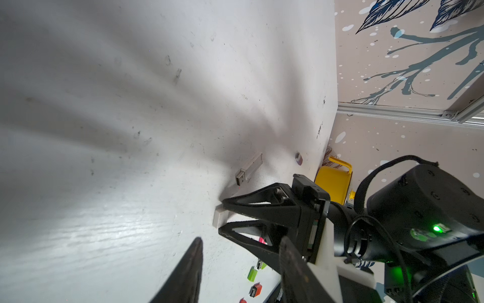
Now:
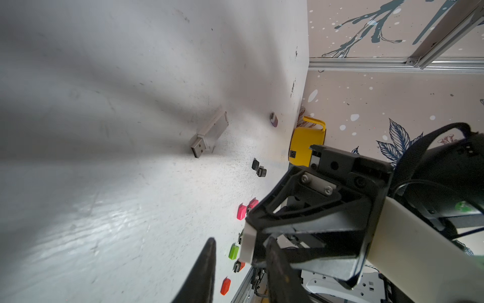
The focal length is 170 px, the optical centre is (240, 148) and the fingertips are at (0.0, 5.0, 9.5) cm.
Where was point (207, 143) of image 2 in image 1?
[247, 175]
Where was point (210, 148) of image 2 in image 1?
[247, 179]
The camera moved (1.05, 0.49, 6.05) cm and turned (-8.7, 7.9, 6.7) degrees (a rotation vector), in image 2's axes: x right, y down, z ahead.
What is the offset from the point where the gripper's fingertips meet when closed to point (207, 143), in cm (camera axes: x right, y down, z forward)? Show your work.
In image 1: (247, 175)
Lens distortion: small
Corrected for the turn = (247, 175) rotated by (8.7, -7.9, -6.7) degrees = (225, 149)
Disparity in x = 225 - 207 = 18 px
Pixels from centre = 225 - 240 = -15 px
Depth = (focal length * move right - pixels from centre * move ahead) / disparity = (170 * 1.05 - (-15) * 6.05) / 18 = (178.5 - (-90.75)) / 18 = 269.25 / 18 = 15.0 cm
Right of the camera = (x - centre x) * depth / focal length = (207 - 240) * 15.0 / 170 = -2.9 cm
Down from the camera = (y - centre y) * depth / focal length = (143 - 148) * 15.0 / 170 = -0.4 cm
From the fingertips = (right, down, depth) - fingertips = (-2.9, -0.4, 15.0) - (0.0, 5.0, 9.5) = (-2.9, -5.4, 5.5) cm
Is that point where the fingertips would close? no
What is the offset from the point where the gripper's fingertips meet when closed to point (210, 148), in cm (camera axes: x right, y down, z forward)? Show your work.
In image 1: (247, 179)
Lens distortion: small
Corrected for the turn = (247, 179) rotated by (8.7, -7.9, -6.7) degrees = (226, 153)
Disparity in x = 226 - 210 = 16 px
Pixels from centre = 226 - 240 = -14 px
Depth = (focal length * move right - pixels from centre * move ahead) / disparity = (170 * 1.05 - (-14) * 6.05) / 16 = (178.5 - (-84.7)) / 16 = 263.2 / 16 = 16.4 cm
Right of the camera = (x - centre x) * depth / focal length = (210 - 240) * 16.4 / 170 = -2.9 cm
Down from the camera = (y - centre y) * depth / focal length = (148 - 148) * 16.4 / 170 = 0.0 cm
From the fingertips = (right, down, depth) - fingertips = (-2.9, 0.0, 16.4) - (0.0, 5.0, 9.5) = (-2.9, -5.0, 6.9) cm
Is that point where the fingertips would close? no
